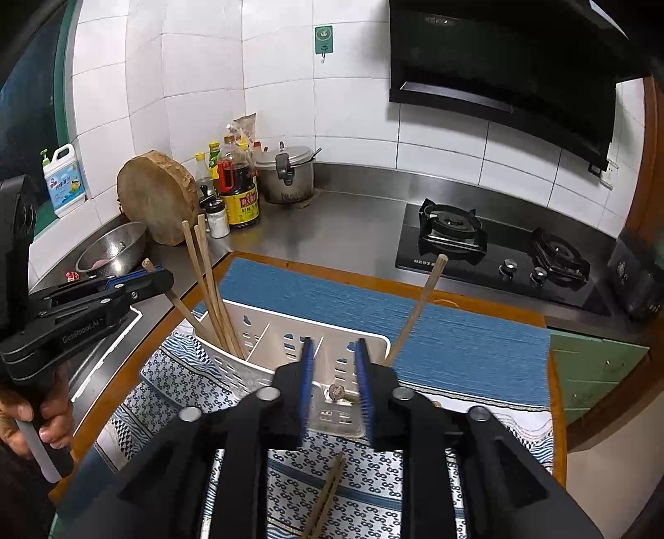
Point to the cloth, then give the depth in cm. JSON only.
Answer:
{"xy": [174, 393], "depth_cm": 31.3}

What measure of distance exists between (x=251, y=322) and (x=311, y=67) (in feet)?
3.175

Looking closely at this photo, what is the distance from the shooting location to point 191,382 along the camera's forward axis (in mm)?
334

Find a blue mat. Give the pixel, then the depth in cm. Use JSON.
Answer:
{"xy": [456, 336], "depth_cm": 38.4}

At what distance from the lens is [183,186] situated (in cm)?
55.2

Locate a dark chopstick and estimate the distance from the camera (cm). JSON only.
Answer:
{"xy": [338, 393], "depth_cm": 21.8}

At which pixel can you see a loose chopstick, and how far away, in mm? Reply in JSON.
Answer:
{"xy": [327, 493], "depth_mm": 220}

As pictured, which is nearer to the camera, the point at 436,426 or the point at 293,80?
the point at 436,426

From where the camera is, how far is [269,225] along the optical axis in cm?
77.4

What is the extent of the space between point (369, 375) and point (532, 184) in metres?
1.056

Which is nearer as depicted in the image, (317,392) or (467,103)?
(317,392)

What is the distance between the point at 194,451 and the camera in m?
0.051

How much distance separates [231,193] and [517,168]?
1007 millimetres

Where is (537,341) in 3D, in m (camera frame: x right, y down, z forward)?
(0.374, 0.107, 0.342)

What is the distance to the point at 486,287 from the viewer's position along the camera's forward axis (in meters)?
0.536

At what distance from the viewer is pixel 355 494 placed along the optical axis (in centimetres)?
22.0

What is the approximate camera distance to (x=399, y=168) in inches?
34.78

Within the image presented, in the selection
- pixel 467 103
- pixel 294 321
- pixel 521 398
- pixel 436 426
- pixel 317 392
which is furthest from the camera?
pixel 467 103

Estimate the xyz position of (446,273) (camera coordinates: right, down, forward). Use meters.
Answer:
(0.282, -0.022, 0.582)

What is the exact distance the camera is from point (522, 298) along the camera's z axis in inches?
19.87

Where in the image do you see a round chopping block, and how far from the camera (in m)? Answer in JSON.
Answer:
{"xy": [157, 199], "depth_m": 0.588}

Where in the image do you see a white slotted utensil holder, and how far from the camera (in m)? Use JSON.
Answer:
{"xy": [286, 331], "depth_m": 0.268}

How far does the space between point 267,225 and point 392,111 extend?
0.605 metres
